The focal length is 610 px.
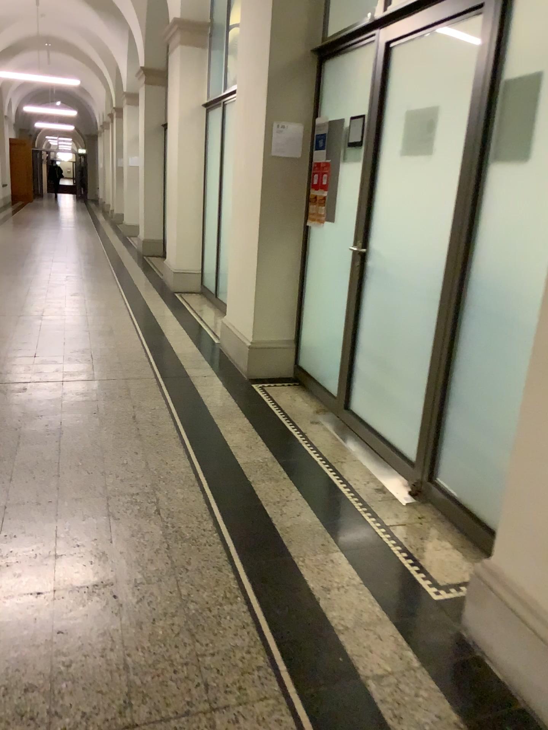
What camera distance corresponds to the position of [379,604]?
2025mm

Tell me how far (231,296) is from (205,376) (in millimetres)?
820

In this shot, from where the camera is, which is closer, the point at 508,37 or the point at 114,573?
the point at 114,573

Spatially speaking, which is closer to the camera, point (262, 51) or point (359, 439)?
point (359, 439)

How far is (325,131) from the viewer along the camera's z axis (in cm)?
384

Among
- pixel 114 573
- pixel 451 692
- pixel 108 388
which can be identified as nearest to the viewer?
pixel 451 692

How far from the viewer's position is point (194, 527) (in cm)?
240

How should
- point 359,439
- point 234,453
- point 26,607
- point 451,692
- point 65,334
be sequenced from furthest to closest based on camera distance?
point 65,334 > point 359,439 > point 234,453 > point 26,607 > point 451,692

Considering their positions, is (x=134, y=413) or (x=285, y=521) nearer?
(x=285, y=521)

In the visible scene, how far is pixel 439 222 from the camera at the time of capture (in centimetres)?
266

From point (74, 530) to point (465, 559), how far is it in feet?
4.94

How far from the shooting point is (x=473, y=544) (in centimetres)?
240

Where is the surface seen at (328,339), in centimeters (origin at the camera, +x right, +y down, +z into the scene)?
(38, -12, 416)

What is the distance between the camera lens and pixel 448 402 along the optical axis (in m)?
2.69

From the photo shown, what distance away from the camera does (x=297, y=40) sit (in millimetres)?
3793

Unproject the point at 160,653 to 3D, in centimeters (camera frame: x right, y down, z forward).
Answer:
(-33, 86, 176)

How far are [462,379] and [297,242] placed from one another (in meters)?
1.93

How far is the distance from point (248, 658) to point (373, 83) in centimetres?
276

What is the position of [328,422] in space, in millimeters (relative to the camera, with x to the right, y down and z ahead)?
(327, 385, 3582)

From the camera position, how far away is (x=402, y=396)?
3.04 meters

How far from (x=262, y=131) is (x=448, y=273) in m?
2.09

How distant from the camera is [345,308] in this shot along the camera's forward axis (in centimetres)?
352

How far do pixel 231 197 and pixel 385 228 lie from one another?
1.72m
